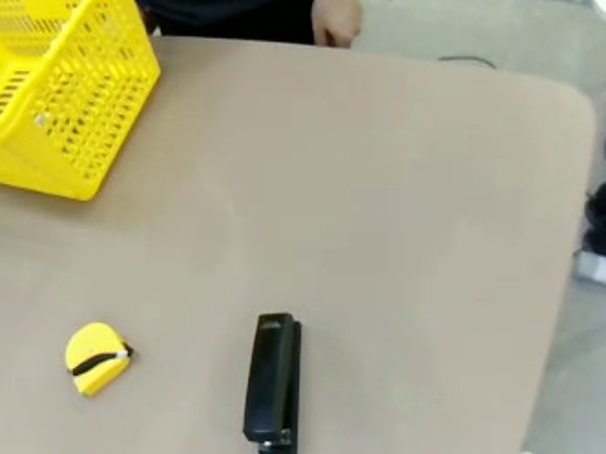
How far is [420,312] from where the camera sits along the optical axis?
55.6cm

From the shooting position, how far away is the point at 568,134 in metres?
0.598

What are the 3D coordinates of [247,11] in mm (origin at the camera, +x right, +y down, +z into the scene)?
(-84, -339, 1002)

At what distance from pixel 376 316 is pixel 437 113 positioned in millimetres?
218

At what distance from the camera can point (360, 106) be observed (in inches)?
26.56

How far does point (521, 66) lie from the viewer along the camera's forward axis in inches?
69.96

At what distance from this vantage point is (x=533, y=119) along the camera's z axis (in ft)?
2.018

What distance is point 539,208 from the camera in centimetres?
57.1

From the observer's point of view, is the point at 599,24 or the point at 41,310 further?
the point at 599,24

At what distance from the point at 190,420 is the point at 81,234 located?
257 mm

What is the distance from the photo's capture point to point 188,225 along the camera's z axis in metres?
0.662

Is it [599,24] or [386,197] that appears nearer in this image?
[386,197]

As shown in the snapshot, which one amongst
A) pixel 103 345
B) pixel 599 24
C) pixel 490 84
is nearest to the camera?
pixel 103 345

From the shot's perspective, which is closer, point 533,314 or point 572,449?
point 533,314

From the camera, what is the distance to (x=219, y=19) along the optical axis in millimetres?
1017

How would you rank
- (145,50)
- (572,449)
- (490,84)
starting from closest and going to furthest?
(490,84) < (145,50) < (572,449)

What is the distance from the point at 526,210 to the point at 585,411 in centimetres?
95.4

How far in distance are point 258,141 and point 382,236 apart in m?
0.177

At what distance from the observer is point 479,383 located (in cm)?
51.4

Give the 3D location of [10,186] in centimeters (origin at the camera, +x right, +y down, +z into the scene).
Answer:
(-36.2, -5.5, 76.8)

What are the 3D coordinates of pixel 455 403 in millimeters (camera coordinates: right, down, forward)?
(124, 140, 511)

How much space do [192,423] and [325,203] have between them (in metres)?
0.239

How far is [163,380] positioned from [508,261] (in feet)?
1.075
